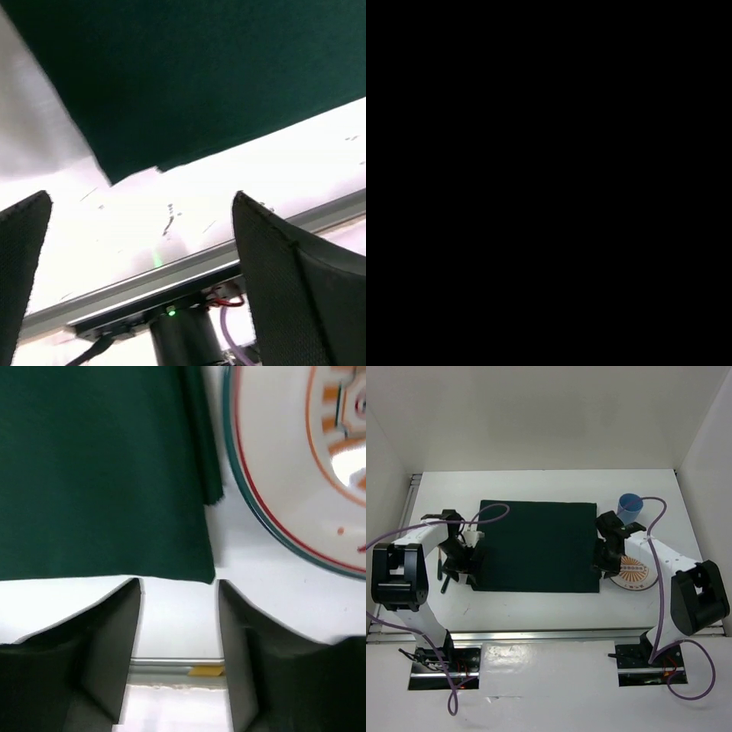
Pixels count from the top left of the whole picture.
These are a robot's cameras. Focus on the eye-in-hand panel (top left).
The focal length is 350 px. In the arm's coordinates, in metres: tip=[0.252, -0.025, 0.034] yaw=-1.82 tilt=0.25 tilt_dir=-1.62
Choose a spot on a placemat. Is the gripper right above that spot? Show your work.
Placemat: pixel (223, 49)
Going straight down, the gripper lands at: (129, 159)
Gap right in the image ≈ 0.036 m
Gap up in the image ≈ 0.056 m
Image right, in the arm's axes = (cos(yaw), sin(yaw)) = (cos(-1.82), sin(-1.82)) = (-0.247, -0.969)
Image up, in the arm's axes = (-sin(yaw), cos(yaw)) = (0.969, -0.247)
Move = gap right × image right + gap up × image up = 0.036 × (-0.247, -0.969) + 0.056 × (0.969, -0.247) = (0.045, -0.049) m
New position = tip + move = (0.252, -0.025) + (0.045, -0.049) = (0.297, -0.074) m
Length of the move = √(0.045² + (-0.049)²) = 0.067 m
Lined up (within 0.02 m)? 0.067 ≥ 0.02, so no
